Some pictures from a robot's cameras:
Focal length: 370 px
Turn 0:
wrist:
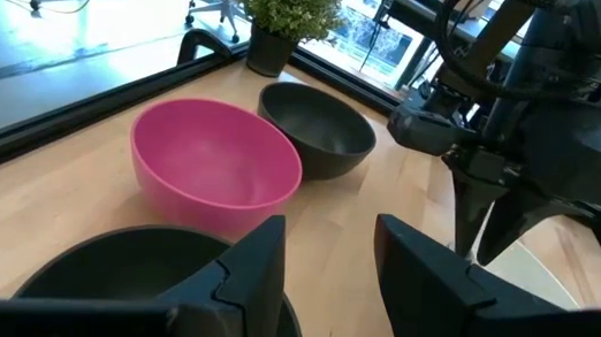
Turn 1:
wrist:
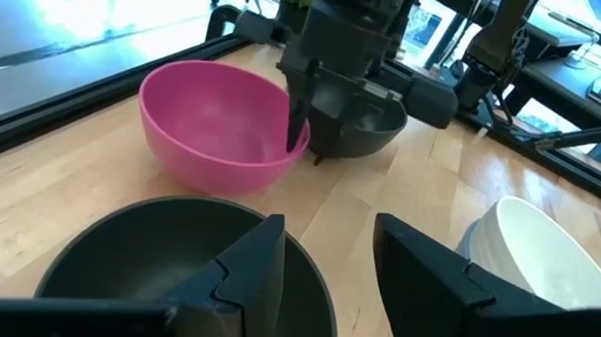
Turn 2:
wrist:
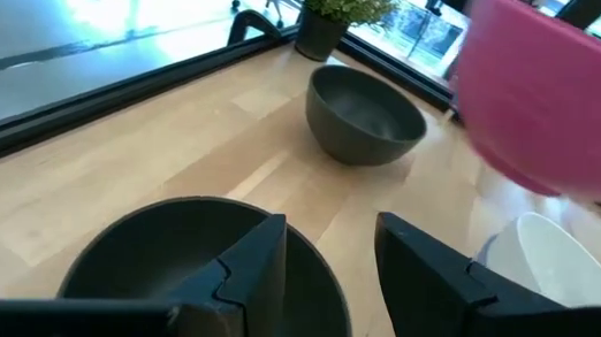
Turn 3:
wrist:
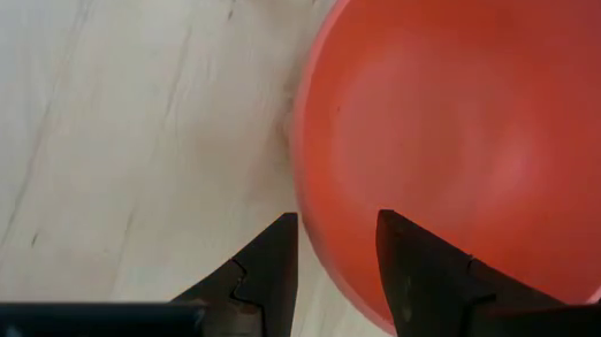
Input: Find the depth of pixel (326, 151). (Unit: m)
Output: Looking through the camera, pixel (326, 151) is about 0.173 metres away.
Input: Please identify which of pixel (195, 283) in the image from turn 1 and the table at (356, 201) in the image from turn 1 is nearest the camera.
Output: Between pixel (195, 283) in the image from turn 1 and the table at (356, 201) in the image from turn 1, the one more in the foreground is pixel (195, 283) in the image from turn 1.
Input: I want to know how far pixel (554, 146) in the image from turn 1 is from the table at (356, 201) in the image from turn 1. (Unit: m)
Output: In the real scene, pixel (554, 146) in the image from turn 1 and the table at (356, 201) in the image from turn 1 are separated by 0.475 metres, point to point.
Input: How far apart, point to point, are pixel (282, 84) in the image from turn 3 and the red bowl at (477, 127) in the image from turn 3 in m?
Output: Straight-line distance, pixel (282, 84) in the image from turn 3 to the red bowl at (477, 127) in the image from turn 3: 0.103 metres.
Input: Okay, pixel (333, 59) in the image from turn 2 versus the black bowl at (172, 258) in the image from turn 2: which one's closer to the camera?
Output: When pixel (333, 59) in the image from turn 2 and the black bowl at (172, 258) in the image from turn 2 are compared by distance to the camera, the closer is the black bowl at (172, 258) in the image from turn 2.
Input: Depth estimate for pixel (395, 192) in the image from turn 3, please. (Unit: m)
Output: As far as I can tell, pixel (395, 192) in the image from turn 3 is 0.191 metres from the camera.
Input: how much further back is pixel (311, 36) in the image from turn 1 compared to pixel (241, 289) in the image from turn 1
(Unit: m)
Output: Measured from the camera, pixel (311, 36) in the image from turn 1 sits behind pixel (241, 289) in the image from turn 1 by 0.183 metres.
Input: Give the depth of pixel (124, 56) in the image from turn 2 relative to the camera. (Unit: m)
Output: Pixel (124, 56) in the image from turn 2 lies at roughly 1.998 metres from the camera.
